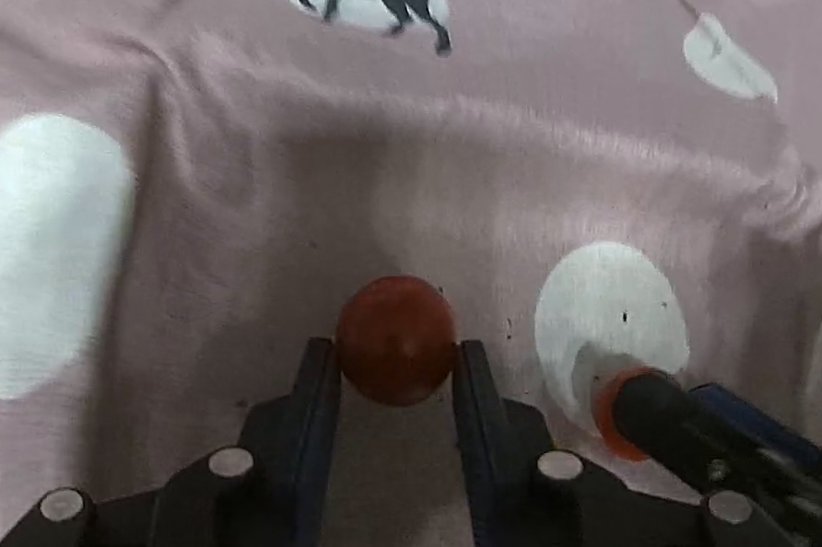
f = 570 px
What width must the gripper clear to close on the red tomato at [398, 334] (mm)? Around 25 mm across.
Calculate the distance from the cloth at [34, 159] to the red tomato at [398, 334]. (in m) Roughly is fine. It's about 0.10 m.
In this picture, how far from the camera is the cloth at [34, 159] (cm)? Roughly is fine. Around 12 cm.
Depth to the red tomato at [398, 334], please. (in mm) Looks like 114 mm.
